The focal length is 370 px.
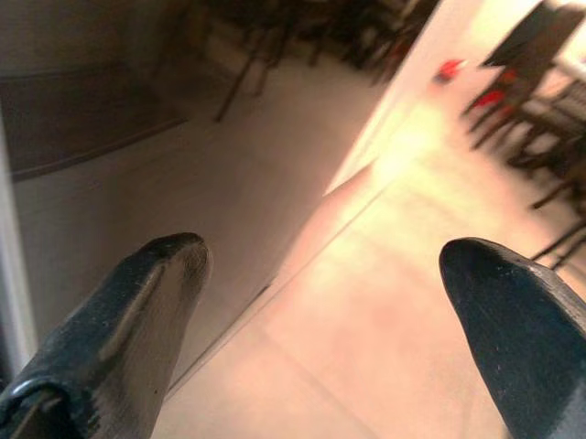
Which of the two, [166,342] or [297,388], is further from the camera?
[297,388]

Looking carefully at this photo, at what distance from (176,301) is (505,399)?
71 millimetres

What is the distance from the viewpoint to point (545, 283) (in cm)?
6.8

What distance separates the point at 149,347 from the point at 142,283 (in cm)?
1.2

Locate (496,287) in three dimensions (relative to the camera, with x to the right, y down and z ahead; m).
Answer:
(0.043, 0.016, 0.078)

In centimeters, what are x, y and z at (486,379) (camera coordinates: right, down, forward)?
(4.3, 3.7, 8.0)

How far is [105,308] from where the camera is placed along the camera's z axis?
0.062 metres

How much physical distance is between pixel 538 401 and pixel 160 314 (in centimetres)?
7.2

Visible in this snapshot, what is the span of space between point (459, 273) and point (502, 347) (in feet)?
0.070

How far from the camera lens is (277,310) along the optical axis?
0.945 m

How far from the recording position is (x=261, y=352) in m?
0.856

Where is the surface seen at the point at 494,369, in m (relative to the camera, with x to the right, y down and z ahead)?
(0.043, 0.033, 0.078)

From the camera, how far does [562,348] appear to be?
0.062 meters

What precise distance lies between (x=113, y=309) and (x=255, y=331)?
0.865 metres

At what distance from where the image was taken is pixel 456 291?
0.307 feet

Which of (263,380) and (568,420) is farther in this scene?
(263,380)

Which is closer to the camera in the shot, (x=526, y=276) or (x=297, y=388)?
(x=526, y=276)

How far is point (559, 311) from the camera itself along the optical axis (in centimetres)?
6.3

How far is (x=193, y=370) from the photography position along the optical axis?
0.778m

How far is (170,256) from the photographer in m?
0.077
